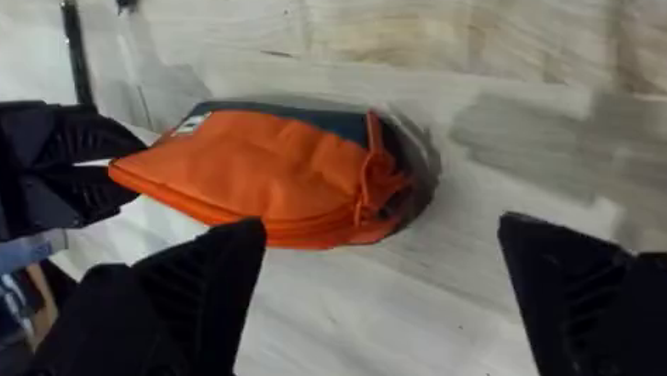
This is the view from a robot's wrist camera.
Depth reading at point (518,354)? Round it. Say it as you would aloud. twenty-nine centimetres
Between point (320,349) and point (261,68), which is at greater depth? point (320,349)
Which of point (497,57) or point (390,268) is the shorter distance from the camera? point (497,57)
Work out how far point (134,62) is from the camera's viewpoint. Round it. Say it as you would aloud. forty-nine centimetres
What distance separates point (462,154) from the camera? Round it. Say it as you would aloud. twenty-seven centimetres
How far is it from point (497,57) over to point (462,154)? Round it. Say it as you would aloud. six centimetres
